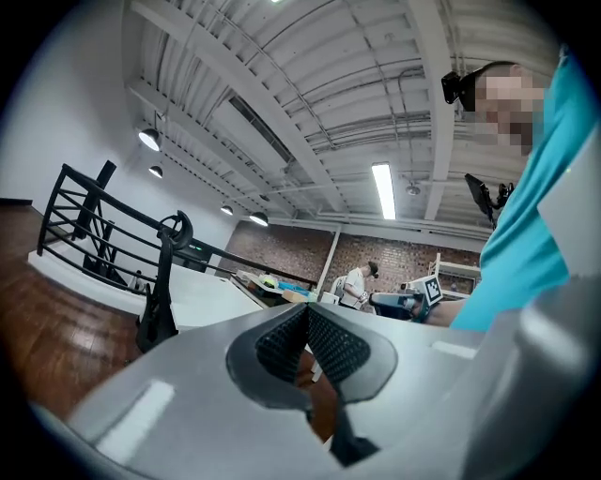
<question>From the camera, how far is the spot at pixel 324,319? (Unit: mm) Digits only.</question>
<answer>85</answer>
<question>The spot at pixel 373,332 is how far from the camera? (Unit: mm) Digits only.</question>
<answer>61</answer>
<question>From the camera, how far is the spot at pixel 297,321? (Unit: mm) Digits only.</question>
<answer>93</answer>
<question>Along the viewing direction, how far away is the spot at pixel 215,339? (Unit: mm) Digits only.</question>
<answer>54</answer>
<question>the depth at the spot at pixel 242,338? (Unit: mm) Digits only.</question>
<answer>58</answer>
